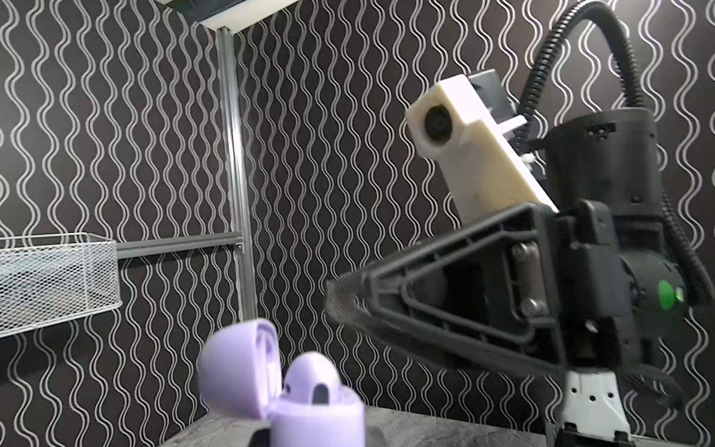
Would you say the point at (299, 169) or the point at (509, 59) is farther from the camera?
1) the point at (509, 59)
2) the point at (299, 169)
2) the point at (299, 169)
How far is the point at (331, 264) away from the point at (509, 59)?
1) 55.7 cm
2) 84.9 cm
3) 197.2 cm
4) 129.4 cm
1) 55.7 cm
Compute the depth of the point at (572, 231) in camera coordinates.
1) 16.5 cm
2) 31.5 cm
1) 16.5 cm
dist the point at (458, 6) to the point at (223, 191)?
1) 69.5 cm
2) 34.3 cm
1) 69.5 cm
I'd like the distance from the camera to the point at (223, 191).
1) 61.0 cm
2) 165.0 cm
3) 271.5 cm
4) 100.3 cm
4) 100.3 cm
